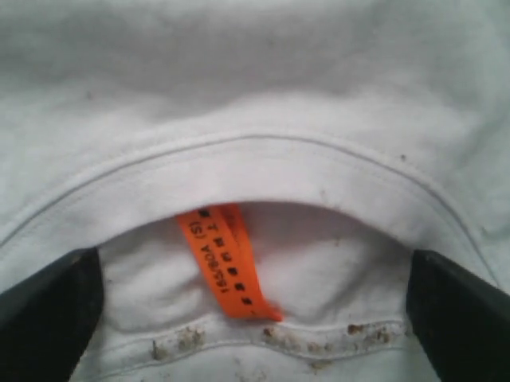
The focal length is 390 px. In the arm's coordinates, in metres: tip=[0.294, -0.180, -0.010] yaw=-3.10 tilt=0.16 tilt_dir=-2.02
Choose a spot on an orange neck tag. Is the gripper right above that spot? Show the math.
Orange neck tag: at (226, 259)
Where the gripper would land: (258, 275)
Offset right in the picture ≈ -0.010 m
Offset up in the picture ≈ 0.005 m
Picture right, in the arm's axes = (cos(yaw), sin(yaw)) = (cos(-3.10), sin(-3.10)) = (-0.999, -0.042)
Picture up, in the arm's axes = (-sin(yaw), cos(yaw)) = (0.042, -0.999)
Move = offset right × picture right + offset up × picture up = -0.010 × (-0.999, -0.042) + 0.005 × (0.042, -0.999) = (0.010, -0.005) m
Target = tip + move = (0.294, -0.180) + (0.010, -0.005) = (0.304, -0.185) m
Length of the move = √(0.010² + (-0.005)²) = 0.011 m
Lined up (within 0.02 m)? 0.011 < 0.02, so yes
